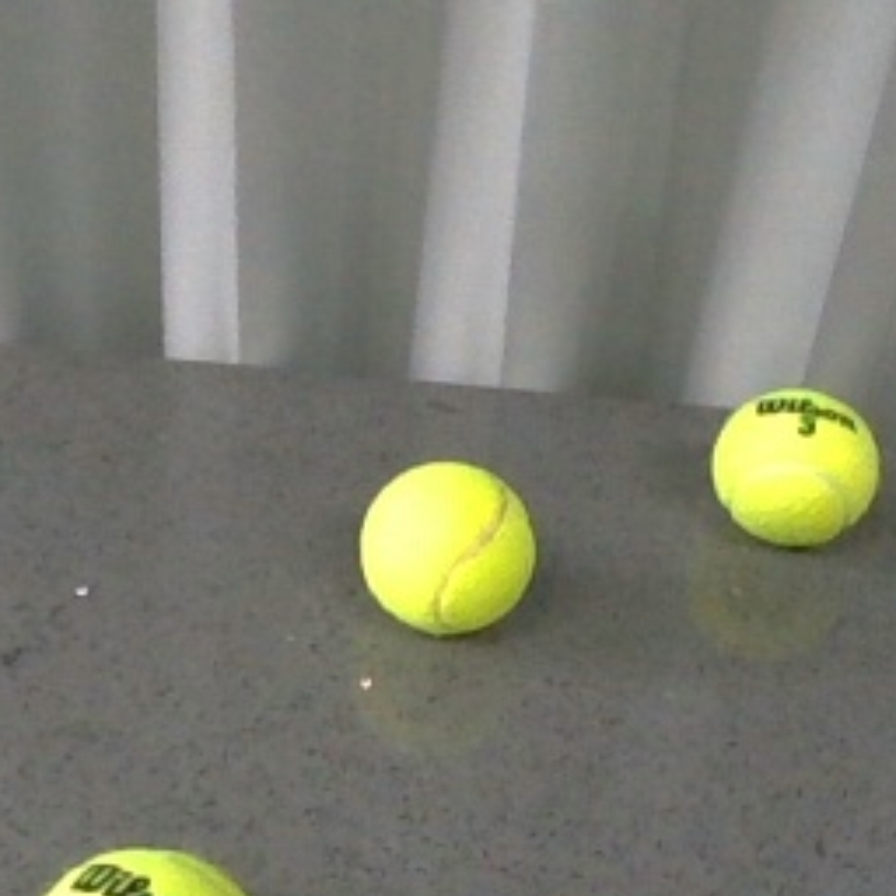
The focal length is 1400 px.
- Would the horizontal pixel coordinate of the centre be smaller than that of the lettered ball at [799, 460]?
= yes
- If I poke the lettered ball on its left side, will it slide toward the centre of the photo?
= no
